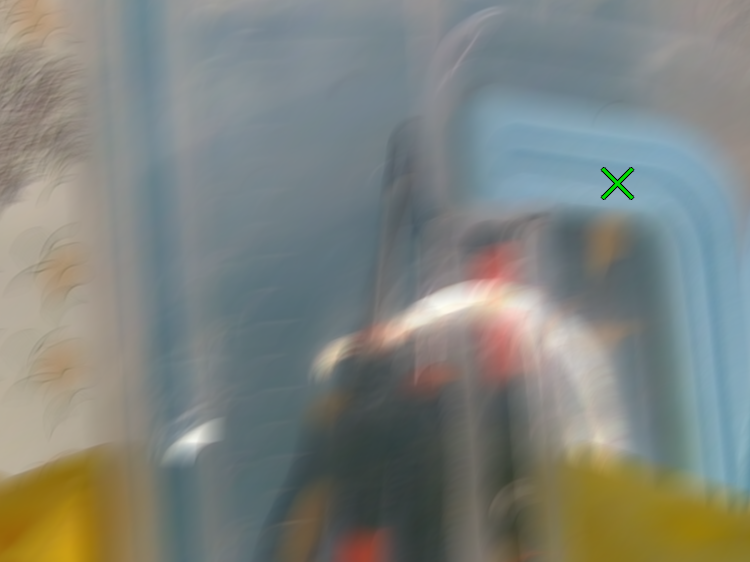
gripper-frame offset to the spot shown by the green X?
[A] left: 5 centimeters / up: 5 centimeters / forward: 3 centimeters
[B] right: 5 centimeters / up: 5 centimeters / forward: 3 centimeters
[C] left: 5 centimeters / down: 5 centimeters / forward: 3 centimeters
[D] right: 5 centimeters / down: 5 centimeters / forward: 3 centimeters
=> B
